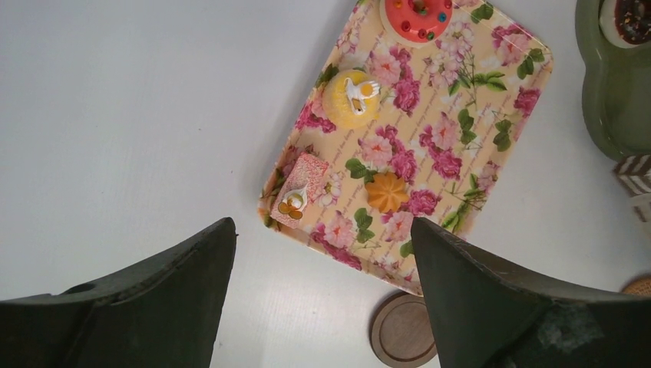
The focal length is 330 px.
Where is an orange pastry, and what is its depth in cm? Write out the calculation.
Location: (386, 192)
Edge pixels: (382, 172), (390, 210)
Span in pixels = sqrt((390 - 382)^2 + (210 - 172)^2) = 39 px
Physical span: about 3.9 cm
Depth = focal length * physical span / span in pixels = 330 * 3.9 / 39 = 33.0 cm
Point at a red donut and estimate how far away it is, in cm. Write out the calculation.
Location: (418, 16)
Edge pixels: (388, 22), (448, 22)
Span in pixels = 448 - 388 = 60 px
Physical span: about 5.4 cm
Depth = focal length * physical span / span in pixels = 330 * 5.4 / 60 = 29.7 cm
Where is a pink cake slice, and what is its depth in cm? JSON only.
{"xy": [301, 199], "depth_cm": 28.0}
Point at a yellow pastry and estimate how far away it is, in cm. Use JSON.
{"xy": [351, 98], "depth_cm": 29.1}
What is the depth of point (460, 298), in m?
0.097
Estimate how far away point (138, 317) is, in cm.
7.1
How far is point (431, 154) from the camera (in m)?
0.342
